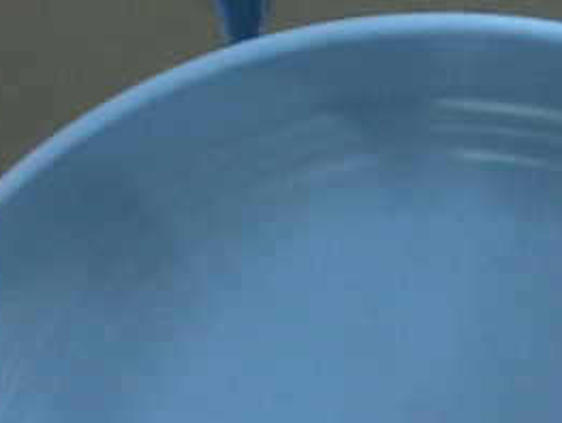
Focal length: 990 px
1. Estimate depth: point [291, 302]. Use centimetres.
16.3
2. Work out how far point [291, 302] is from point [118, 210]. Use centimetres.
3.1
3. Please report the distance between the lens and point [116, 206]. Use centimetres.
15.7
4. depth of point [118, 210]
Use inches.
6.2
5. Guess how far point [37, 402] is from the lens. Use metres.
0.172
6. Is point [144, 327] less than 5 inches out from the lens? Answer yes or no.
No
